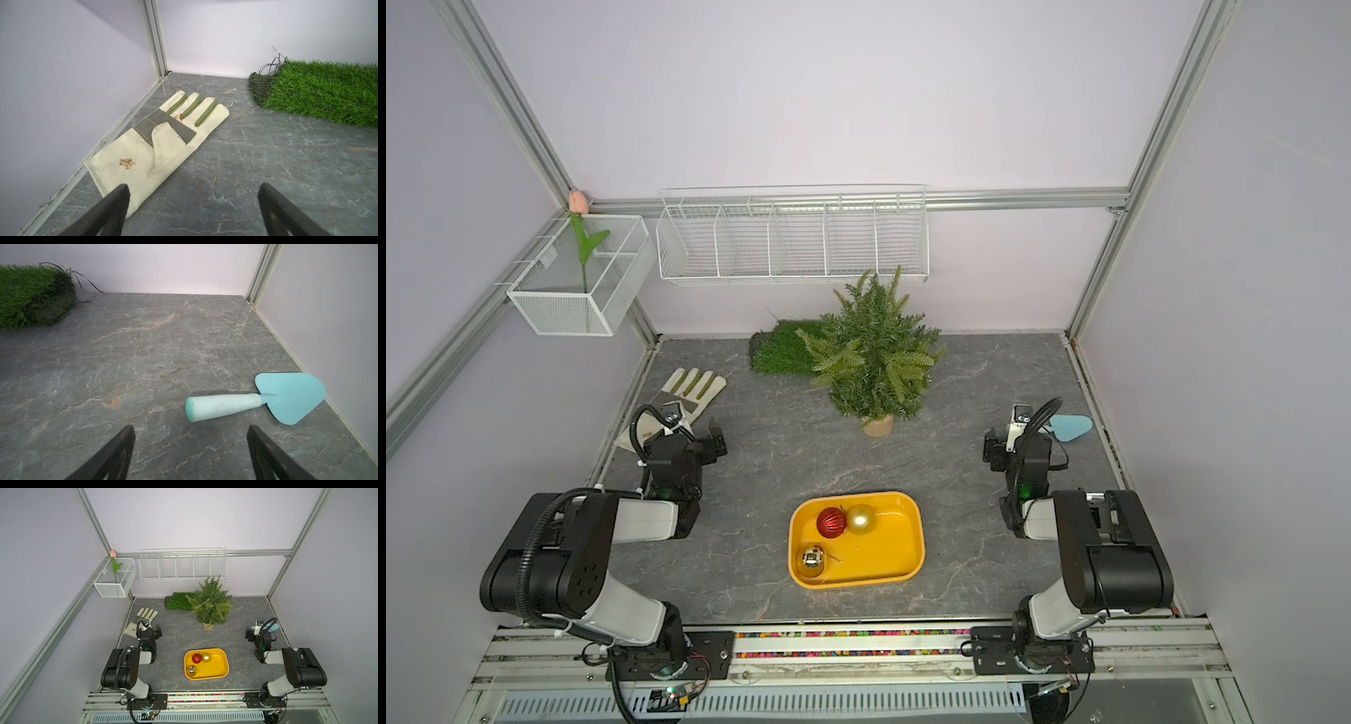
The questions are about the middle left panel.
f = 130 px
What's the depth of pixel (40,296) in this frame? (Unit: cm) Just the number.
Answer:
23.9
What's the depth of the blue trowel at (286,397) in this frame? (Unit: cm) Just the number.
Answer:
18.9
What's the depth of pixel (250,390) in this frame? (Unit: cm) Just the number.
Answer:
19.8
